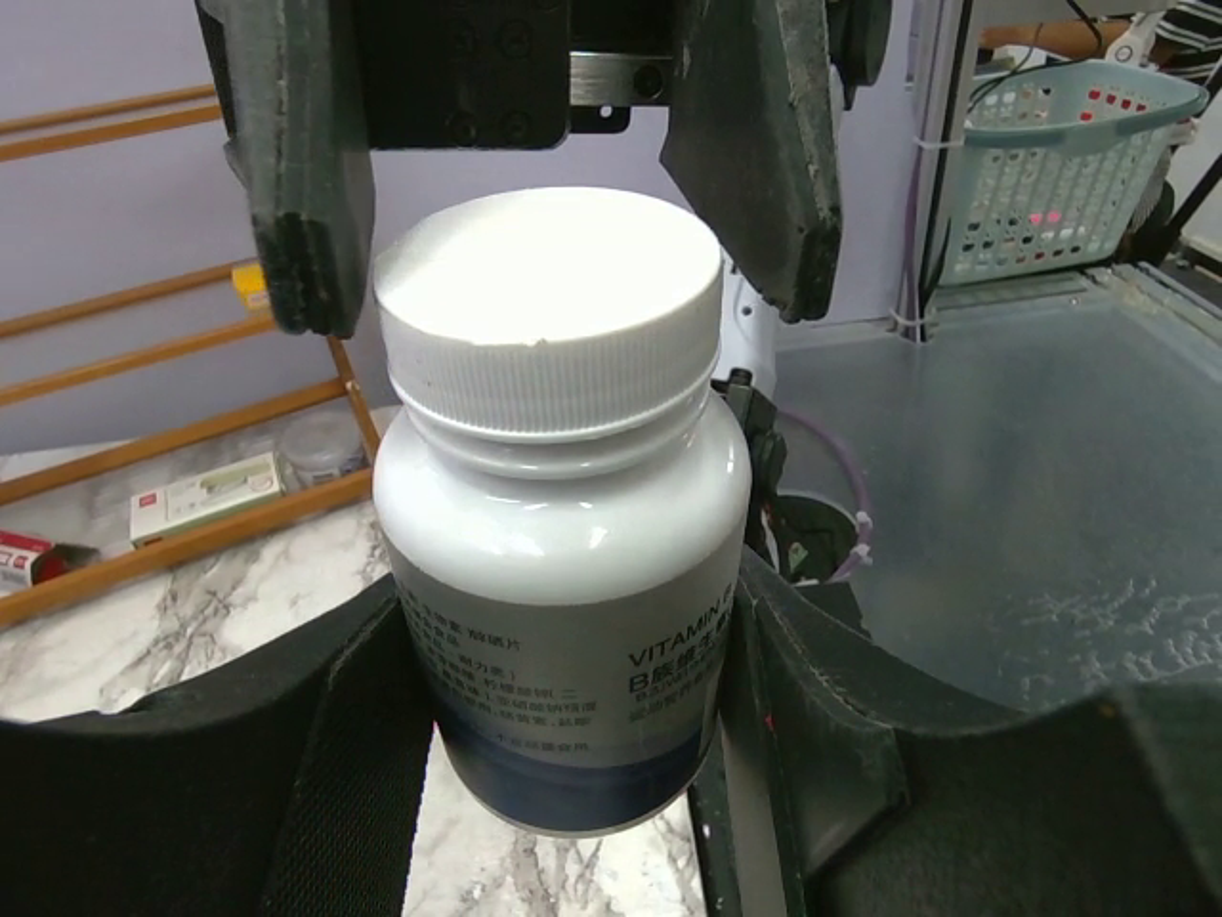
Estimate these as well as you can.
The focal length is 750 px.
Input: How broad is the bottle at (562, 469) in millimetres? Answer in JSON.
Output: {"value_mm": 45}
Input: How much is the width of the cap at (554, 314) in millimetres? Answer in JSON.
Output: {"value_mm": 35}
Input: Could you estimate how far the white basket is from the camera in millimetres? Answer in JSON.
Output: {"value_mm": 708}
